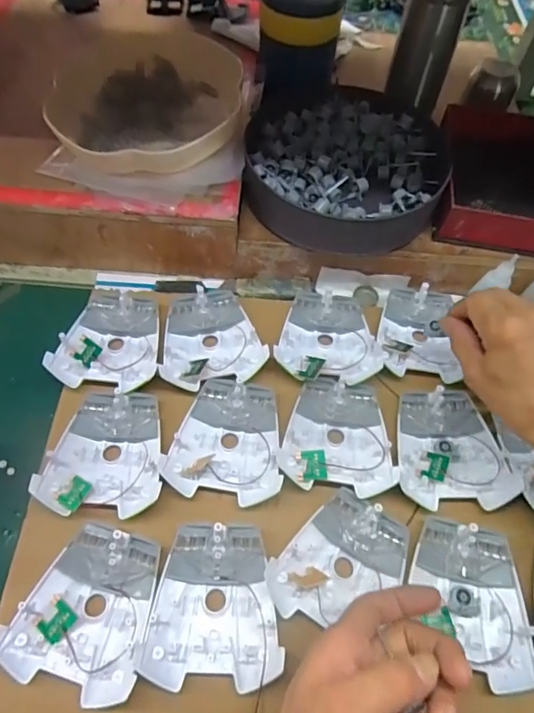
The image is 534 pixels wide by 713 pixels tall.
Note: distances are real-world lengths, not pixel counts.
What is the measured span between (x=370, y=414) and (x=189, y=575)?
0.209 metres

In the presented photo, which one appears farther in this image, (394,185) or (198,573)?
(394,185)

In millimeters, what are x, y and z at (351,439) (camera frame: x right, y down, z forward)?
(77, 76, 428)

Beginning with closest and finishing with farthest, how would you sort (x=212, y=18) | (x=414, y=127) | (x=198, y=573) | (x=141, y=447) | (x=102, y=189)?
(x=198, y=573) < (x=141, y=447) < (x=102, y=189) < (x=414, y=127) < (x=212, y=18)

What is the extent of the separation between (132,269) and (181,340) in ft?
0.378

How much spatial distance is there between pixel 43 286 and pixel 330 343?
316mm

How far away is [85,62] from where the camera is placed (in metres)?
0.501

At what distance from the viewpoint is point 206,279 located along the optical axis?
0.527 metres

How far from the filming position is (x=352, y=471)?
1.323 ft

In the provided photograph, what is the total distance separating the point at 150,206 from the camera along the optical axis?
454 millimetres

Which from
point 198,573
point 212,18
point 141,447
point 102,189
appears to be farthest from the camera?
point 212,18

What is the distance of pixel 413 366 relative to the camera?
18.10 inches

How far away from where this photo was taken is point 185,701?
332 millimetres

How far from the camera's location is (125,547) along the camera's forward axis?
1.214 feet

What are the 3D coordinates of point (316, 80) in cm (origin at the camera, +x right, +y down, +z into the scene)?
(5.8, -32.4, 55.0)

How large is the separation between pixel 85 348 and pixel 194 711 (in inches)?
12.18

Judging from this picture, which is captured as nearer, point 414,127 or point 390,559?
point 390,559

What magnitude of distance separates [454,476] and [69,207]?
1.425 ft

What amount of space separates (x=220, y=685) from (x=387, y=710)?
14.6 cm

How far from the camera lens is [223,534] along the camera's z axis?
0.376 metres

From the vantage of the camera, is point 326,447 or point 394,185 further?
point 394,185

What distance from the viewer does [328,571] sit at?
374 millimetres

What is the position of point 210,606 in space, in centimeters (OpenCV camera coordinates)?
(-4.3, 19.1, 35.7)
